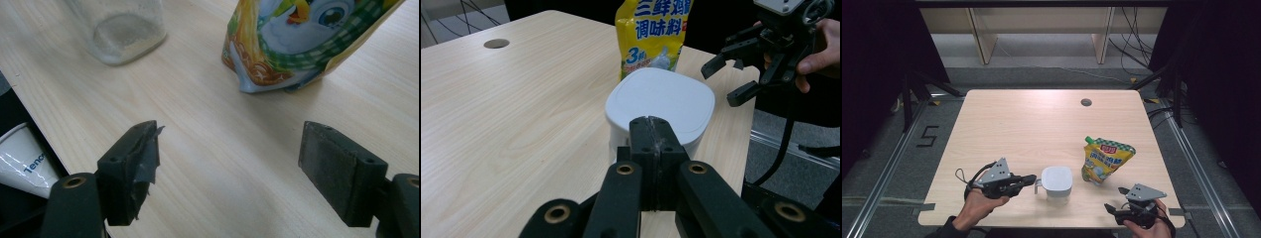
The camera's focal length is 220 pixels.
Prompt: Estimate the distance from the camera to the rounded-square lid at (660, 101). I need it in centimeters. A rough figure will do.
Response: From the viewpoint of this photo, the rounded-square lid at (660, 101) is 16 cm away.

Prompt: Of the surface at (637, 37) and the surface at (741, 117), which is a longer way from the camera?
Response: From the camera's viewpoint, the farther of the surface at (637, 37) and the surface at (741, 117) is the surface at (741, 117).

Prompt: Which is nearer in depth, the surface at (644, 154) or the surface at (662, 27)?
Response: Between the surface at (644, 154) and the surface at (662, 27), the one more in the foreground is the surface at (644, 154).

